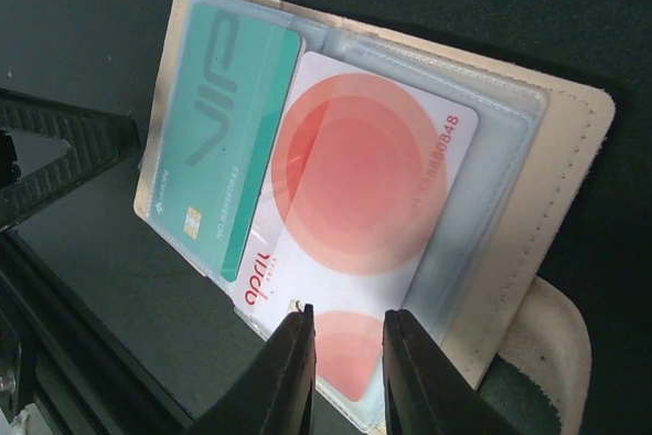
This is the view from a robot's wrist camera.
* **the red-pink card located at (x=357, y=176) approach depth from the gripper tips:** 0.033 meters
* **Image-frame vertical shift to point the fingers at the red-pink card located at (x=357, y=176):** up
* **sideways offset of the red-pink card located at (x=357, y=176) from fingertips:** right 0.002 meters
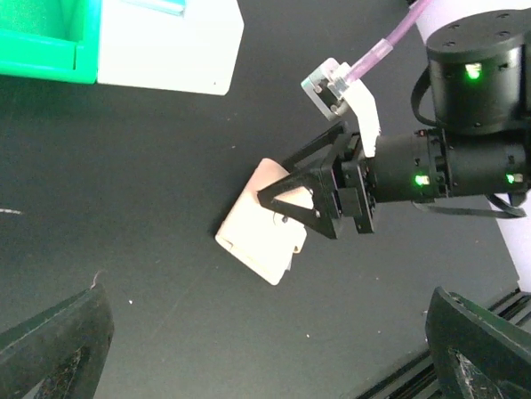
* **the holder located at (x=256, y=232) approach depth from the gripper tips:** 0.205 meters
* **sideways offset of the holder located at (x=256, y=232) from fingertips:** left 0.014 meters
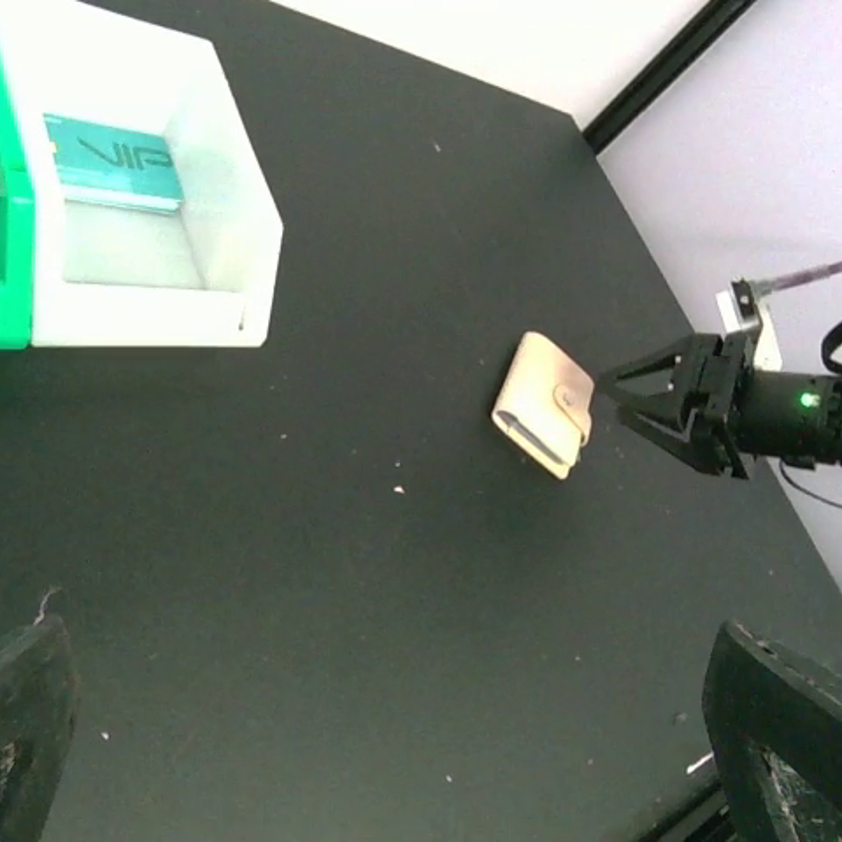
* **the white bin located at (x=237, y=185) approach depth from the gripper tips:** 0.321 meters
* **sideways offset of the white bin from fingertips:** left 0.087 meters
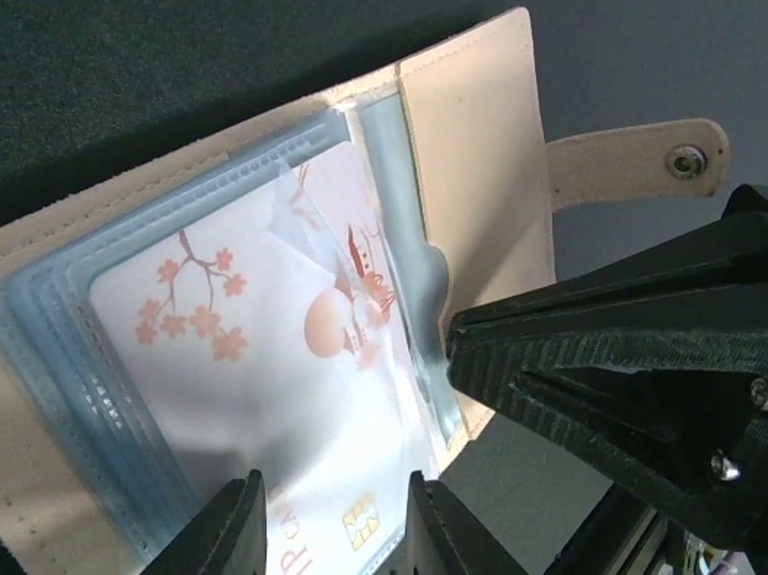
* **the white credit card located at (x=258, y=351) approach depth from the gripper tips:** 0.016 meters
* **sideways offset of the white credit card located at (x=258, y=351) from fingertips:** left 0.014 meters
